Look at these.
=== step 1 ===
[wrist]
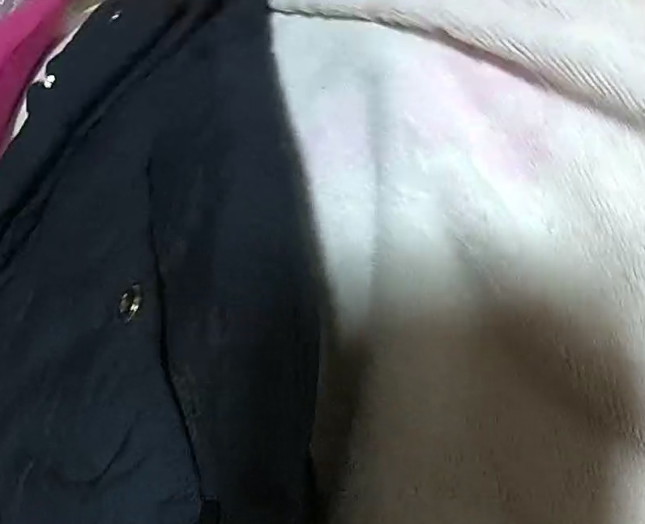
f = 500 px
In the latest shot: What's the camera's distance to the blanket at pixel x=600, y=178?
4.0 inches

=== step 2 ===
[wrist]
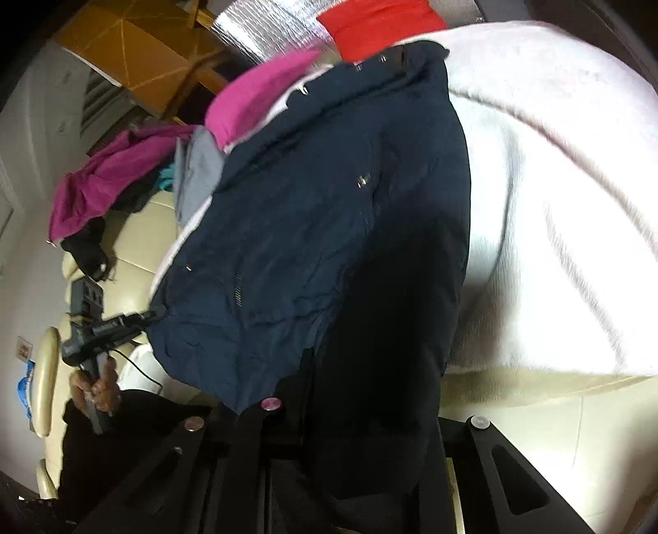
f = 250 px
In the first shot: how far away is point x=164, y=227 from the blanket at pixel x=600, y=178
5.8 inches

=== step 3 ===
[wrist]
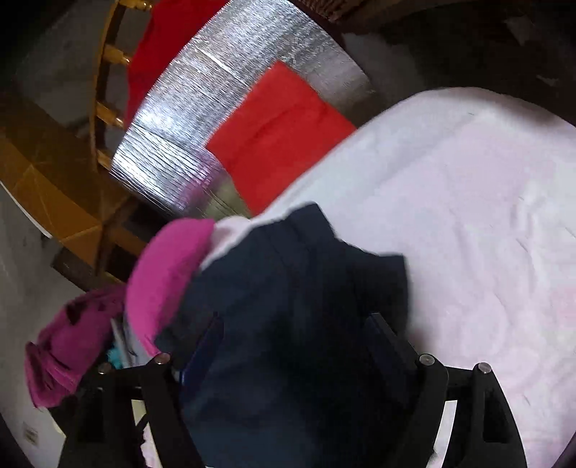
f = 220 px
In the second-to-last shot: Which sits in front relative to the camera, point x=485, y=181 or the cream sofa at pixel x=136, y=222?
point x=485, y=181

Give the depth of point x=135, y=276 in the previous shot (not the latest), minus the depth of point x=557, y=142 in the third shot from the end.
22.7 inches

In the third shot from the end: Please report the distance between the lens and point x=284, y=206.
6.0 inches

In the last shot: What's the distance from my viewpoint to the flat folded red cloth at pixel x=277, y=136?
23.0 inches

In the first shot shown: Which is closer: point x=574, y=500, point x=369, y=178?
point x=574, y=500

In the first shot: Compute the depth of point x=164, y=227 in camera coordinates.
7.2 inches

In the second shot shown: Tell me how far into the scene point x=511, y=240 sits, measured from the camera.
4.3 inches

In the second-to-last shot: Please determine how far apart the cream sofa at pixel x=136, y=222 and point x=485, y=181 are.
42.4 inches

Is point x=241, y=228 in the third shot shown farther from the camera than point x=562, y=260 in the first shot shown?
yep

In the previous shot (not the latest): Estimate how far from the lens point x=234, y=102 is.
22.0 inches

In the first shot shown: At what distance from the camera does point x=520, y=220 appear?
4.3 inches

